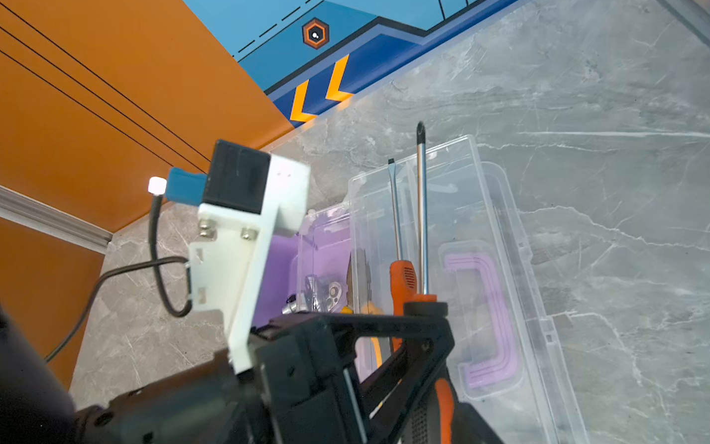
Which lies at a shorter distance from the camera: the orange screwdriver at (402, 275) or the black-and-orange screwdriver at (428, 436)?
black-and-orange screwdriver

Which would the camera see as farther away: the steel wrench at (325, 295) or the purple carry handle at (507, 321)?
steel wrench

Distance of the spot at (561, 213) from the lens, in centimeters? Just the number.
36.3

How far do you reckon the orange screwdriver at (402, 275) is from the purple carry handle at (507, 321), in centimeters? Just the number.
14.9

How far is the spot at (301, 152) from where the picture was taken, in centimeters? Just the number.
61.4

